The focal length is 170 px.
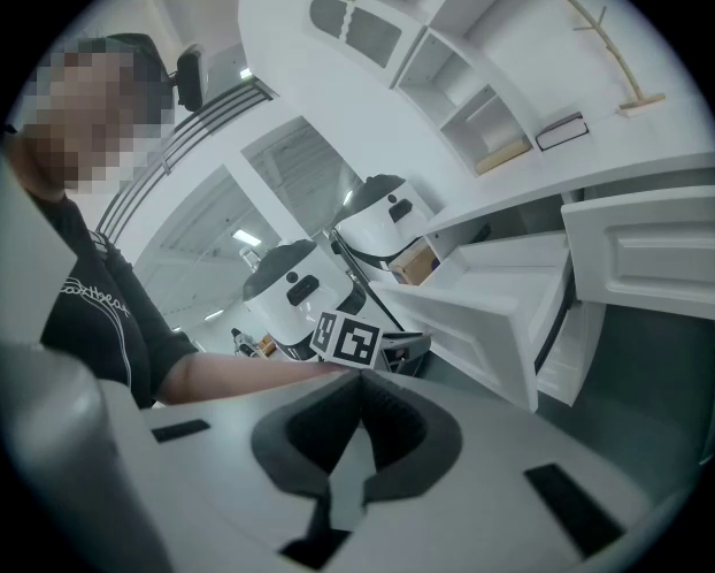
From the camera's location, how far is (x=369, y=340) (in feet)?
0.73

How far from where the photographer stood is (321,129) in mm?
1395

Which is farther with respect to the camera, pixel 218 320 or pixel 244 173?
pixel 218 320

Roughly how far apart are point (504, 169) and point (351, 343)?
630 millimetres

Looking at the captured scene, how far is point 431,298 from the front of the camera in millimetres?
210

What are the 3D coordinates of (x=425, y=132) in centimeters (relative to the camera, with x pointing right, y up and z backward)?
(36.3, 83.3, -72.0)

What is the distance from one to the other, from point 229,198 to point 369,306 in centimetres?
252.3

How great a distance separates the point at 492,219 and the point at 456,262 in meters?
0.27

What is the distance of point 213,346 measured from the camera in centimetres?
441.2

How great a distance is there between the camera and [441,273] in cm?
48.9

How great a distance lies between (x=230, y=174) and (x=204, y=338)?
5.30 m

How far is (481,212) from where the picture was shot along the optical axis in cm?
27.1

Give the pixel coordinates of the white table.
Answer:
[640,137]

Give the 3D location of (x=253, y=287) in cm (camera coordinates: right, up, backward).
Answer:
(-48.4, -0.3, -74.5)

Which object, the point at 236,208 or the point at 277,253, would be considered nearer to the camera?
the point at 277,253

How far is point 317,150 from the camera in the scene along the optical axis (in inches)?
97.40

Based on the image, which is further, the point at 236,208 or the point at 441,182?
the point at 236,208

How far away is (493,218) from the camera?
1.739 ft
